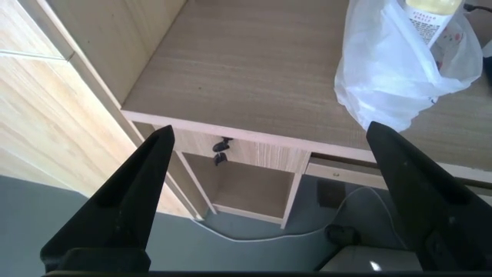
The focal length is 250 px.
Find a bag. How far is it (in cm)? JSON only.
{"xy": [392, 80], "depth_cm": 29.8}
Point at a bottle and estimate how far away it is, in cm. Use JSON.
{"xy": [429, 12], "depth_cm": 32.1}
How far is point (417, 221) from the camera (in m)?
0.092
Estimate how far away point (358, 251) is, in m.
0.941
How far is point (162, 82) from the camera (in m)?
0.451
